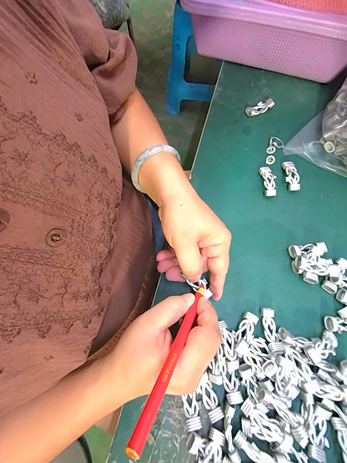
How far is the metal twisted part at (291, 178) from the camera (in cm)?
28.1
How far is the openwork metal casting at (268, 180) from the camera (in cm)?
28.0
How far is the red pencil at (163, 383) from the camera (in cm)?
16.0
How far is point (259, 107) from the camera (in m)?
0.318
